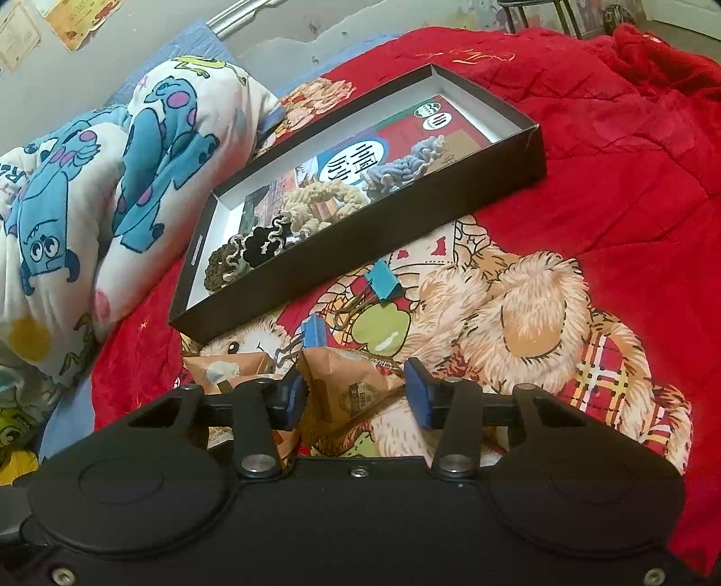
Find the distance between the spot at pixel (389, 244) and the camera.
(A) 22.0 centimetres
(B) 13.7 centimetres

(A) 22.0 centimetres

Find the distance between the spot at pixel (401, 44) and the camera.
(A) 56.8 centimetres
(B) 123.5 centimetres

(A) 56.8 centimetres

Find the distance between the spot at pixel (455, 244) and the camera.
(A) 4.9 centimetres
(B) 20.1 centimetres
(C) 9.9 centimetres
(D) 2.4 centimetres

(B) 20.1 centimetres

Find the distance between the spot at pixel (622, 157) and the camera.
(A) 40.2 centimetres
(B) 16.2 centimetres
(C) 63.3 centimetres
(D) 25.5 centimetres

(B) 16.2 centimetres

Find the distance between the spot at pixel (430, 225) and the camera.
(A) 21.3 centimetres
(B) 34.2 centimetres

(A) 21.3 centimetres

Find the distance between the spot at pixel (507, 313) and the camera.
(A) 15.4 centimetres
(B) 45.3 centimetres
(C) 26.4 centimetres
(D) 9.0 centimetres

(A) 15.4 centimetres

